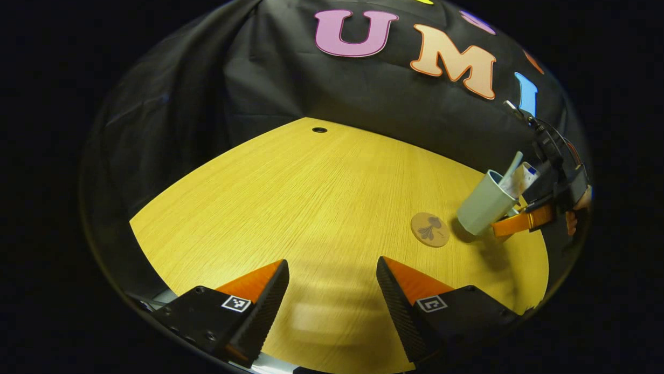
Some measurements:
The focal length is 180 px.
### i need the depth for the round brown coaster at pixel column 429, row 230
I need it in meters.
0.259 m

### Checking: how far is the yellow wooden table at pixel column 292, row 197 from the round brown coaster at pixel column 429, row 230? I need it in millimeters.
249 mm

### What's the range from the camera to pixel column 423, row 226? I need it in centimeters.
26.4 cm

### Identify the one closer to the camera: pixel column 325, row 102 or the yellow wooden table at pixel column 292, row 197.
the yellow wooden table at pixel column 292, row 197

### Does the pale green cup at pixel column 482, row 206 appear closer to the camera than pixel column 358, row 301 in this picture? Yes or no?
no

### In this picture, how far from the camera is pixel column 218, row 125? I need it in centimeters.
59.9 cm

